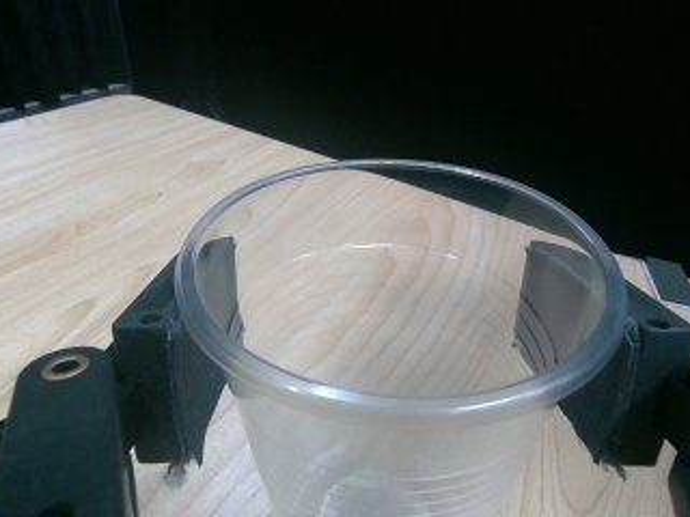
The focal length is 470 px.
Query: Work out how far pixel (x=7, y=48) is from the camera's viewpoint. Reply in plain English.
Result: The range from the camera to pixel (x=7, y=48) is 1.807 m.
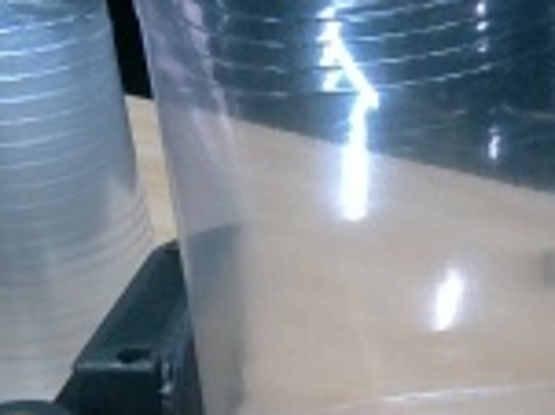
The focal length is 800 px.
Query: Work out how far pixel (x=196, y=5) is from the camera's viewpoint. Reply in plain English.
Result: The range from the camera to pixel (x=196, y=5) is 0.078 m.
